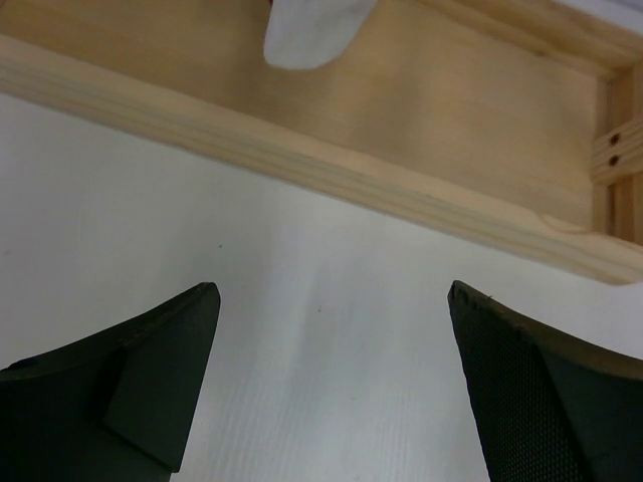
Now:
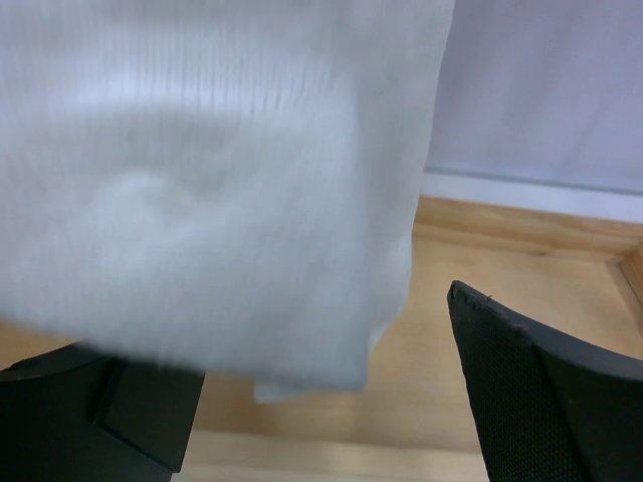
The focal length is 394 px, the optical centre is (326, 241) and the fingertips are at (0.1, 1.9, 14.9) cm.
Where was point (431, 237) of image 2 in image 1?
[437, 7]
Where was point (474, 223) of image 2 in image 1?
[484, 0]
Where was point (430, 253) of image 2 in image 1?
[431, 24]
